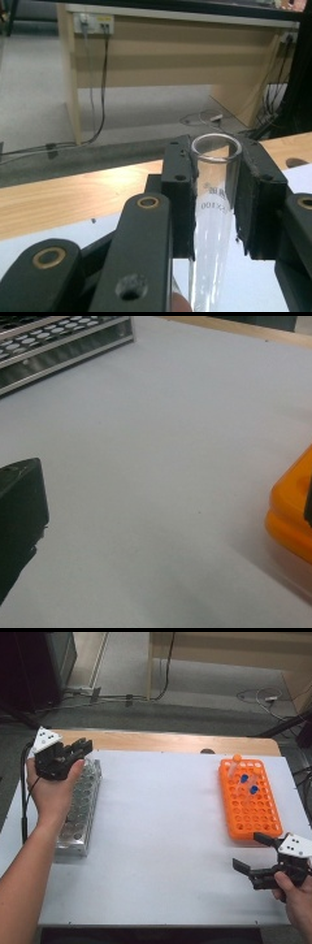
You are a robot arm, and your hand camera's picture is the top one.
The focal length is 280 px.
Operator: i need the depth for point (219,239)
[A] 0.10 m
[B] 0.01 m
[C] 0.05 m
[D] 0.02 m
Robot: A
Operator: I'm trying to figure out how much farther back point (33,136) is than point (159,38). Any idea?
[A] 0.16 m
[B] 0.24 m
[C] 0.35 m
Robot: B
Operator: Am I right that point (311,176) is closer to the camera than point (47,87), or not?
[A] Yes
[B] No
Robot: A
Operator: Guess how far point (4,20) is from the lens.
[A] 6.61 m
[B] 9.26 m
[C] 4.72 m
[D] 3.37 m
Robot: D
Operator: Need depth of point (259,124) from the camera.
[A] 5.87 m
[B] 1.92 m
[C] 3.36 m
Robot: B
